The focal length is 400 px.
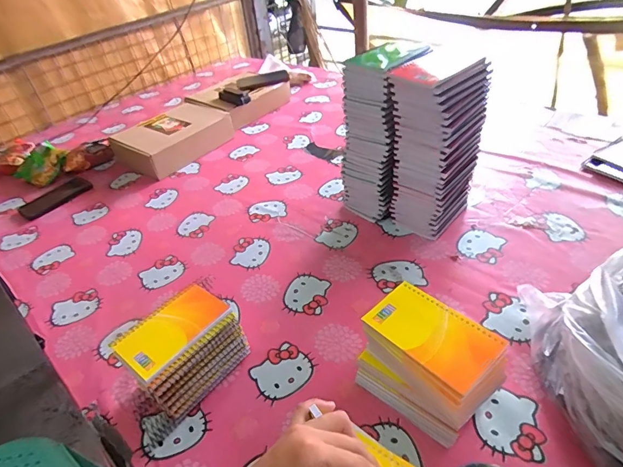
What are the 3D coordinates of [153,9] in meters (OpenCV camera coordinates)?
(-0.607, -0.861, 1.516)

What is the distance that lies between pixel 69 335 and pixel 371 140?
0.60 meters

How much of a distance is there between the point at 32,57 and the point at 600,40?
197.0cm

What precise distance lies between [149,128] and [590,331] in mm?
1091

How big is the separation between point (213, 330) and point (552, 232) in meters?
0.60

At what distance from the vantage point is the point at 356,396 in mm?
509

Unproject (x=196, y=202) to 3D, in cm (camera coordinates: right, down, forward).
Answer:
(-26.5, -7.2, 91.2)

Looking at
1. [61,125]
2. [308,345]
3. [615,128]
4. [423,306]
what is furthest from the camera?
[61,125]

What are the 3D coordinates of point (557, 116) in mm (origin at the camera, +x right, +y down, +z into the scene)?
(628, -300, 1051)

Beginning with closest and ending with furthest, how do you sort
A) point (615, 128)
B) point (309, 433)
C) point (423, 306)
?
1. point (309, 433)
2. point (423, 306)
3. point (615, 128)

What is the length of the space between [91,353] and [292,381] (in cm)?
32.0

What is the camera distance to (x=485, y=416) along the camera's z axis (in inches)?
18.97

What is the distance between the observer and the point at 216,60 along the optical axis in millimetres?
1807

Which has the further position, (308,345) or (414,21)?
(414,21)

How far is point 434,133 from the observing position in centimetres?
58.5

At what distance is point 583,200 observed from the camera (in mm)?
778

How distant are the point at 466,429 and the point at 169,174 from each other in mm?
870

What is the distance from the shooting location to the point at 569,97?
1538mm

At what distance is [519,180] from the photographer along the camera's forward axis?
84.3cm

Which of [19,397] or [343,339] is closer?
[343,339]

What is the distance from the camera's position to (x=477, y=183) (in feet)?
2.79

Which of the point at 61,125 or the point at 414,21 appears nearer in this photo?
the point at 61,125

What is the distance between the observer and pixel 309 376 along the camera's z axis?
0.54 metres
